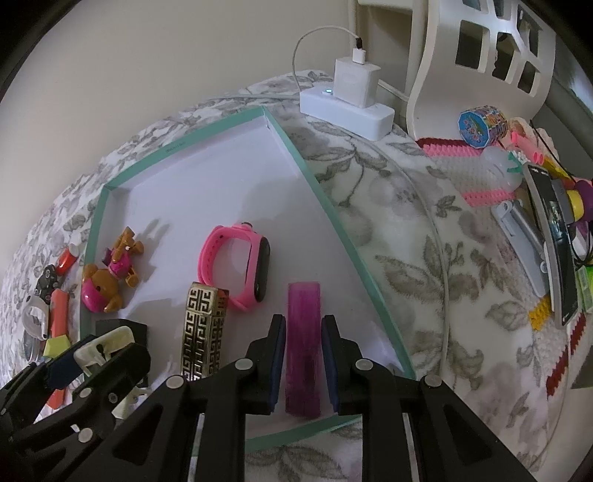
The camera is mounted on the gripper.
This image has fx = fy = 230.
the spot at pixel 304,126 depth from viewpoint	9 in
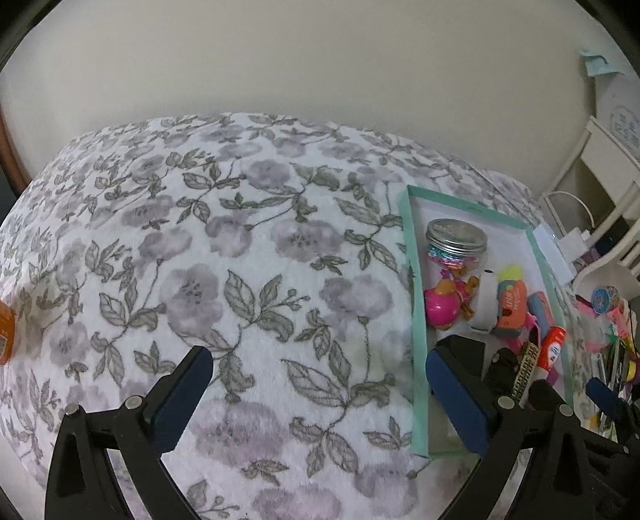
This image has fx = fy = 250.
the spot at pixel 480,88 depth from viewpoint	13 in
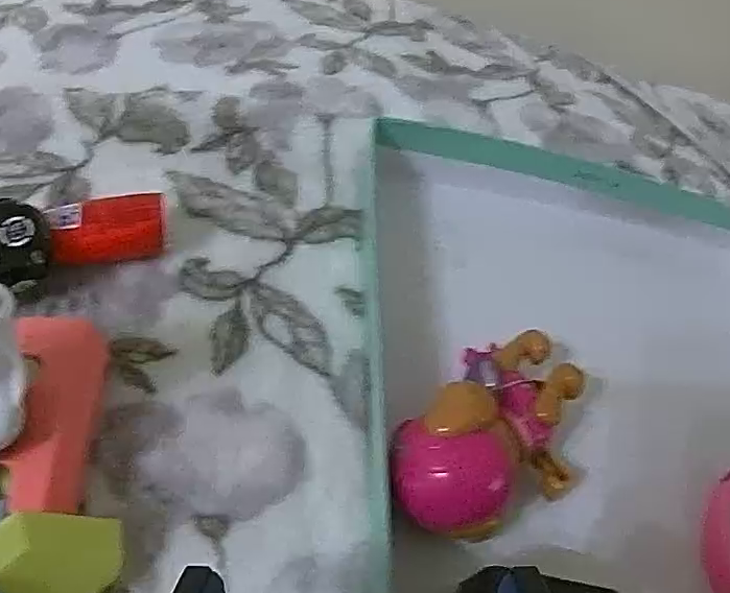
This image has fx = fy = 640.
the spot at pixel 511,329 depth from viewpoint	10 in
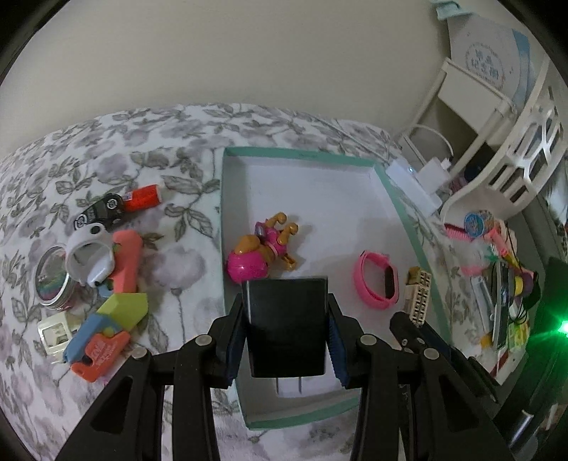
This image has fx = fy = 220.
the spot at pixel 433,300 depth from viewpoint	8 in
